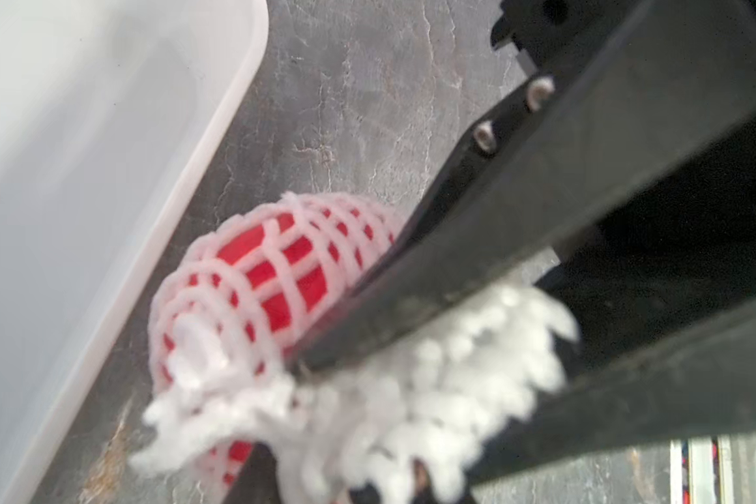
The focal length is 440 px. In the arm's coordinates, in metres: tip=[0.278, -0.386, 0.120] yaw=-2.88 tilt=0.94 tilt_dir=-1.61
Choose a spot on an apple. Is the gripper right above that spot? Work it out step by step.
Apple: pixel (281, 281)
Where the gripper would land: (247, 421)
Offset right in the picture ≈ -0.019 m (measured in the arm's xy plane; from this camera angle, the point appears right of the landing spot)
Offset up in the picture ≈ 0.028 m
Picture right, in the arm's axes = (cos(yaw), sin(yaw)) = (cos(-2.88), sin(-2.88)) = (-0.966, -0.259)
Picture up, in the arm's axes = (-sin(yaw), cos(yaw)) = (0.259, -0.966)
Move = offset right × picture right + offset up × picture up = -0.019 × (-0.966, -0.259) + 0.028 × (0.259, -0.966) = (0.026, -0.022) m
New position = tip + move = (0.278, -0.386) + (0.026, -0.022) = (0.304, -0.408) m
Distance to move = √(0.026² + (-0.022)²) = 0.034 m
Lined up (within 0.02 m)? 0.034 ≥ 0.02, so no
